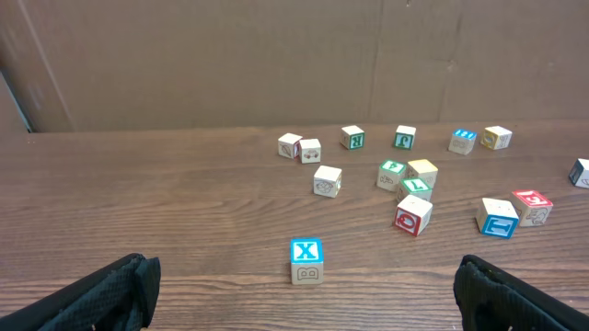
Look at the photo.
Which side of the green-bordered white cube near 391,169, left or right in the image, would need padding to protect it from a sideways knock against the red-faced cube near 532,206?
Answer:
right
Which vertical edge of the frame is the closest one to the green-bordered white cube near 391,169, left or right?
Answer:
right
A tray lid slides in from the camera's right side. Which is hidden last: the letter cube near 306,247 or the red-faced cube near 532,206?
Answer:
the letter cube
